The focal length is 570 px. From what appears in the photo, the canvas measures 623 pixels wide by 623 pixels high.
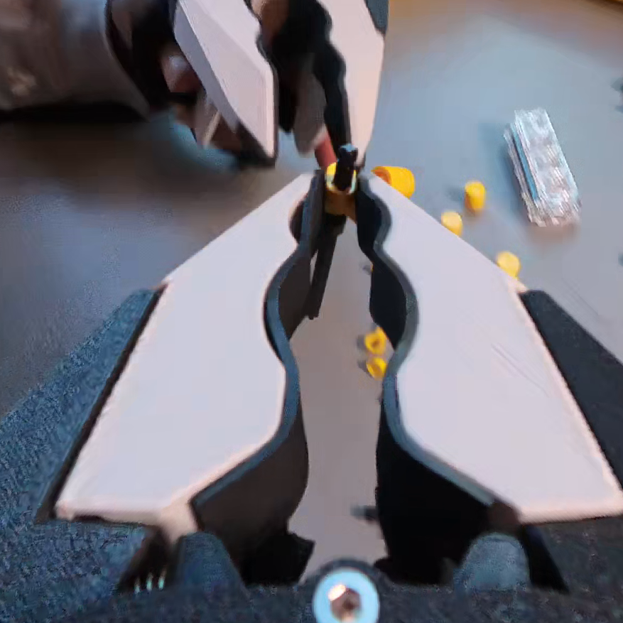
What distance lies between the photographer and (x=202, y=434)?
2.97 inches

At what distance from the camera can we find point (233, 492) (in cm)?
7.0

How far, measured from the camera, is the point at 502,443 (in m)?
0.072

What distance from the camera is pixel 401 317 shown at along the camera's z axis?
0.329 ft

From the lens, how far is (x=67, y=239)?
0.976 feet

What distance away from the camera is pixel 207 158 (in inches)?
12.75

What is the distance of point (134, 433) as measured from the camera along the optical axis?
7.6 centimetres

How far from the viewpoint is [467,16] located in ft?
1.265
